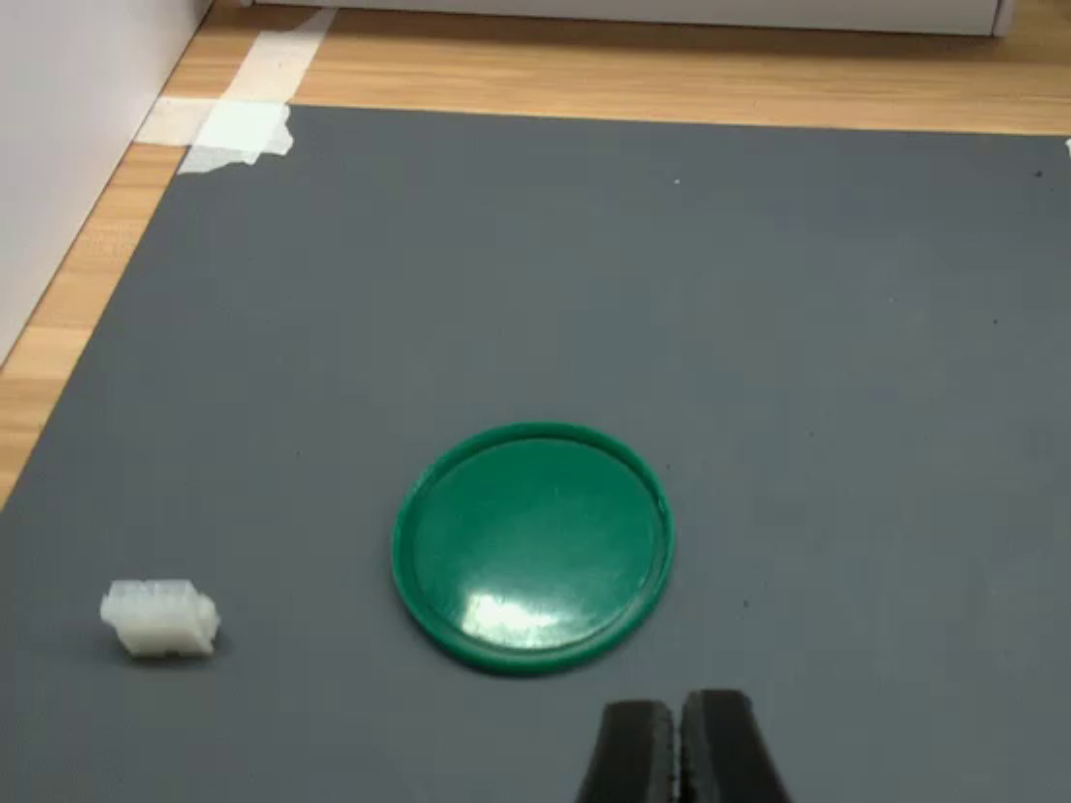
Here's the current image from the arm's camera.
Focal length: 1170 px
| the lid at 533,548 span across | 85 mm |
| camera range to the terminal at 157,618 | 333 mm |
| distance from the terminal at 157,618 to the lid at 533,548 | 108 mm |
